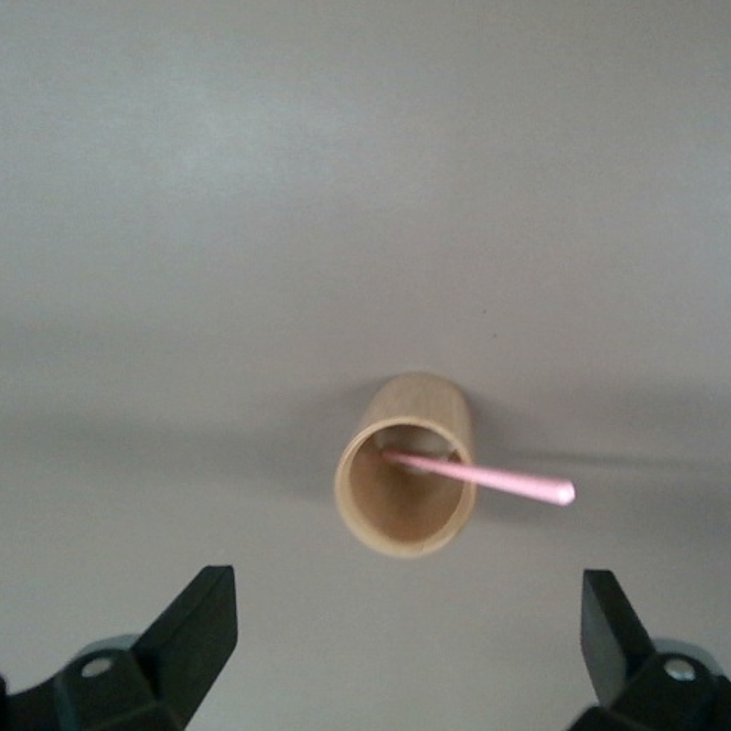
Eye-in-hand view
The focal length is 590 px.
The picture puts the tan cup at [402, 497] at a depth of 40.4 centimetres.
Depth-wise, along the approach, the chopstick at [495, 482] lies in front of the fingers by 12.9 centimetres.
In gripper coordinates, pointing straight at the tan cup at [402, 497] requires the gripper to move down.
